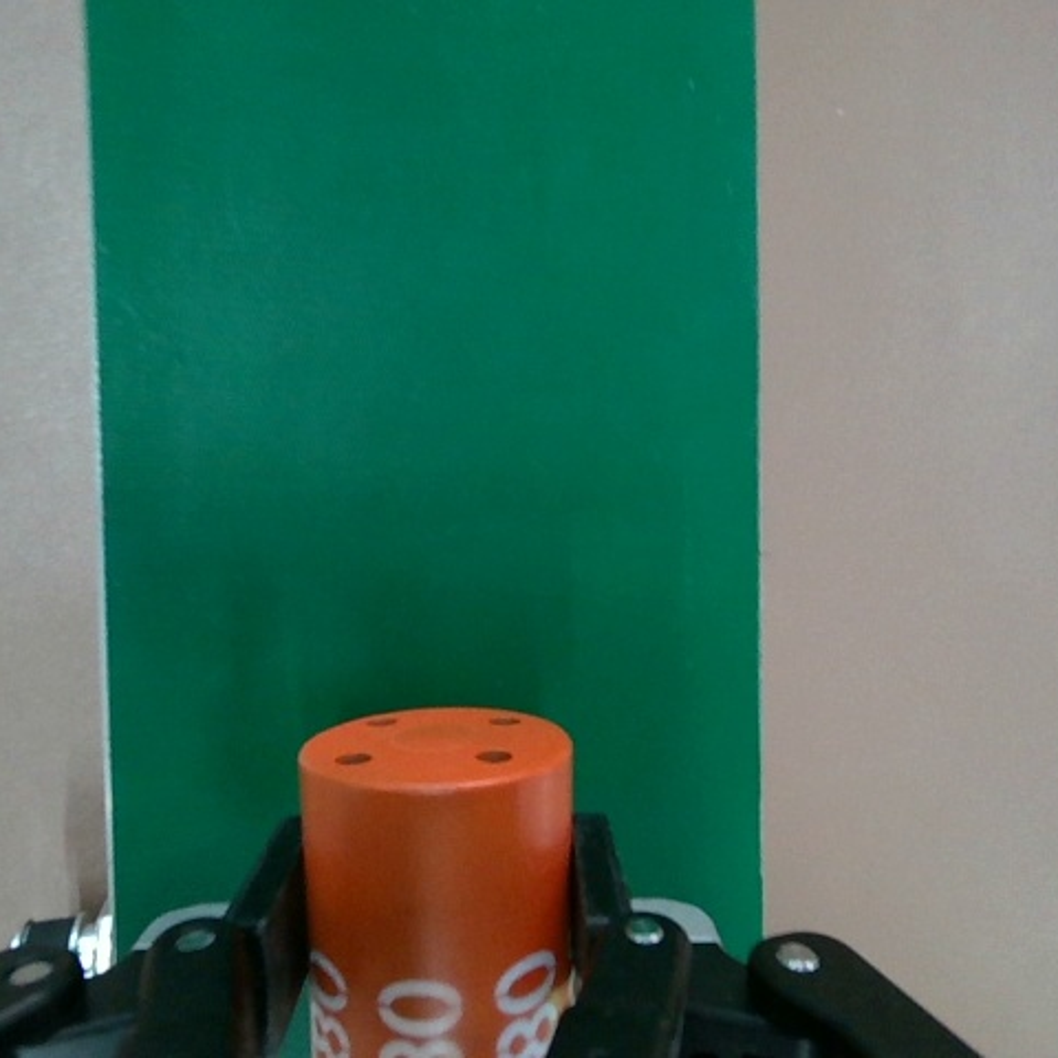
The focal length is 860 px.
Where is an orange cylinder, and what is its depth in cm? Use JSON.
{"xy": [435, 810], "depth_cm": 12.1}
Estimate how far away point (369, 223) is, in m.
0.182
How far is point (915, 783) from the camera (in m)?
0.312
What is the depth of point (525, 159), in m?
0.189
